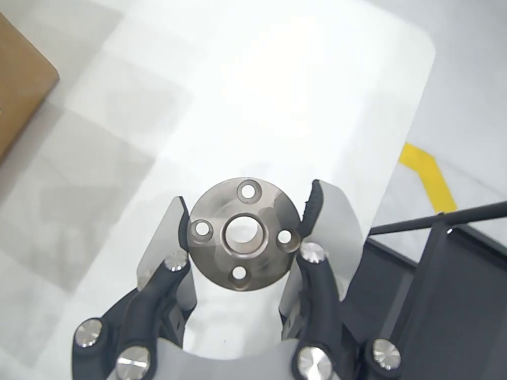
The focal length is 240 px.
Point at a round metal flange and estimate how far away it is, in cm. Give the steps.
Pixel: (253, 259)
Edges: (244, 177), (244, 290)
Span in pixels = 290 - 177 = 113 px
Actual span ≈ 5.2 cm
Distance = focal length × actual span / span in pixels = 240 × 5.2 / 113 = 11.0 cm
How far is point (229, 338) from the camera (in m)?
0.21
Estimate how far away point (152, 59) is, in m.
0.25
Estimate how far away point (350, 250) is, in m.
0.09
